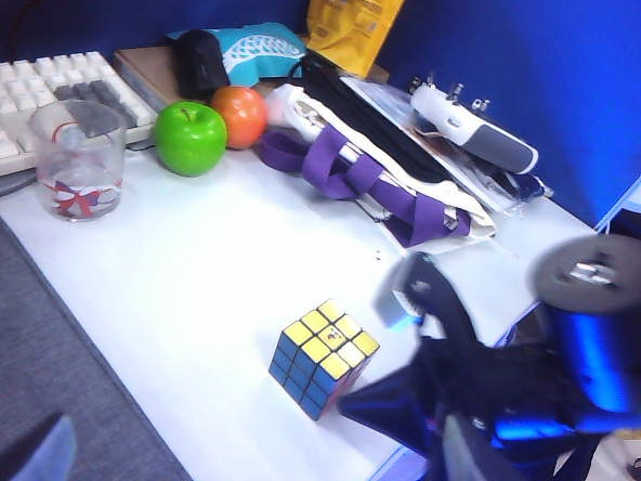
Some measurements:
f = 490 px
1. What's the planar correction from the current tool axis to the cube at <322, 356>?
right: 21 millimeters, down: 182 millimeters
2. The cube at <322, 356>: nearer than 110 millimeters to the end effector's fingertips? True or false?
false
